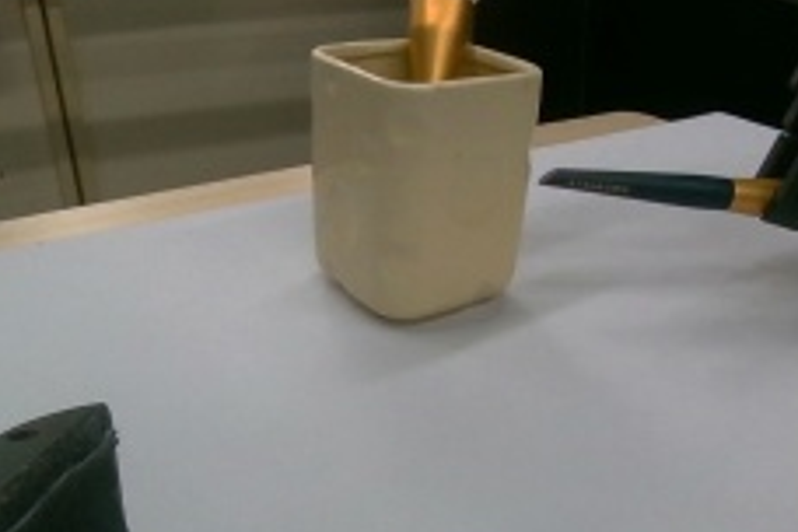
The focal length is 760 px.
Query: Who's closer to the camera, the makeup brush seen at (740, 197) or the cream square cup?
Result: cream square cup
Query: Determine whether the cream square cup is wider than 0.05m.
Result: yes
